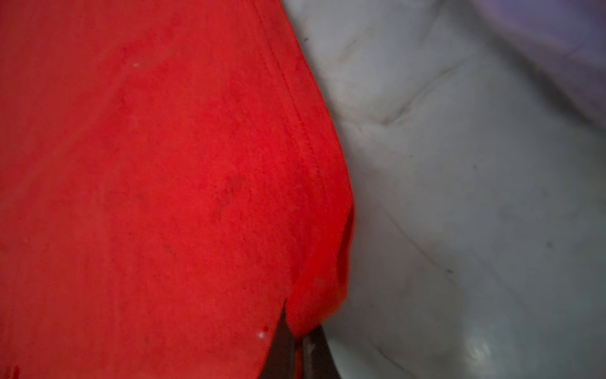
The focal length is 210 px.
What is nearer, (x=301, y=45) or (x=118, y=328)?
(x=301, y=45)

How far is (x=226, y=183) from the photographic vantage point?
0.11 metres

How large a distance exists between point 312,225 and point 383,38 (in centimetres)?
8.2

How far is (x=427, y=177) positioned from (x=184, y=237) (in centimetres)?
12.5

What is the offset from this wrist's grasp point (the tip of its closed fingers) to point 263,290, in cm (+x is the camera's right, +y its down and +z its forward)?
(-1.6, -0.4, 0.7)

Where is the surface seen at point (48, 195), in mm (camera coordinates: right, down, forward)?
(-220, 6, 187)

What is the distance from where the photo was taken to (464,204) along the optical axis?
77mm

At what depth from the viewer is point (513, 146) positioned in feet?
0.24

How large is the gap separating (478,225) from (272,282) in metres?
0.09

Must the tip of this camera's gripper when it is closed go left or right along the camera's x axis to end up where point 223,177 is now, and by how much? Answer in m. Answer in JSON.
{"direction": "left", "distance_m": 0.039}

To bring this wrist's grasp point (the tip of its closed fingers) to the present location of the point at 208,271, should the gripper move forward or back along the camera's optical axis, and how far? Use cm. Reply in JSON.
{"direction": "forward", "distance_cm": 1.9}

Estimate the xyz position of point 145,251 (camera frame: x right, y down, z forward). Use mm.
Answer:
(-95, 37, 133)

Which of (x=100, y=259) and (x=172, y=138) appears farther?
(x=100, y=259)

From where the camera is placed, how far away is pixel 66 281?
0.548 feet

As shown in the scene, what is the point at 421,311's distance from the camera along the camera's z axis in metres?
0.08

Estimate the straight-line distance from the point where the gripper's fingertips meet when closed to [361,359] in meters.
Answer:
0.03

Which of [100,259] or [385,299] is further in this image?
[100,259]

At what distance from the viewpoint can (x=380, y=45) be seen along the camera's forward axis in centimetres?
9.3

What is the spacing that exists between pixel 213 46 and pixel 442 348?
17.0cm

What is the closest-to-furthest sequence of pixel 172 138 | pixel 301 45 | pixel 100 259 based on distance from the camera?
pixel 301 45, pixel 172 138, pixel 100 259

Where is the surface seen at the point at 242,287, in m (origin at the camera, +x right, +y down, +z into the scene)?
(-0.028, 0.046, 0.106)

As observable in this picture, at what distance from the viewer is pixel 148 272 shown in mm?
130

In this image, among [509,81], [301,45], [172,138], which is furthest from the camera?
[172,138]

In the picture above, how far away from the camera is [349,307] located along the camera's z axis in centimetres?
9.1

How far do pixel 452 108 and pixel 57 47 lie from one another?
320 millimetres

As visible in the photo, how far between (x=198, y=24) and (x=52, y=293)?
0.23 m

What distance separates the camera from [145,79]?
0.14 m
